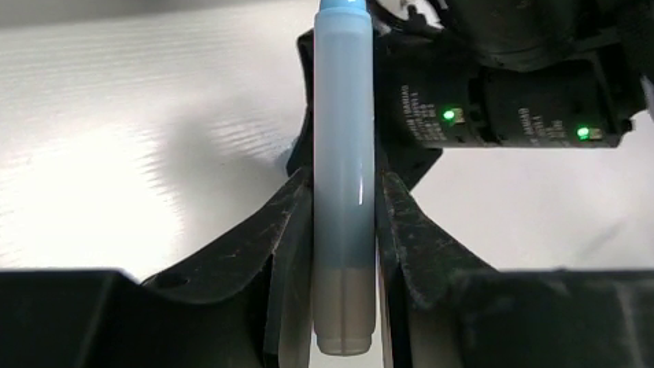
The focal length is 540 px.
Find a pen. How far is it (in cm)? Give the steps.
Position in the image: (344, 85)
Opposite edges: (314, 147), (373, 147)
Apparent size = 373 − 314 = 59 px
Physical size ≈ 1.3 cm
Depth = focal length × physical size ÷ apparent size = 540 × 1.3 ÷ 59 = 11.9 cm
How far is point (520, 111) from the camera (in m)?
0.231
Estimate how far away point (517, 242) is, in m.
0.439
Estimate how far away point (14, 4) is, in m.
0.305
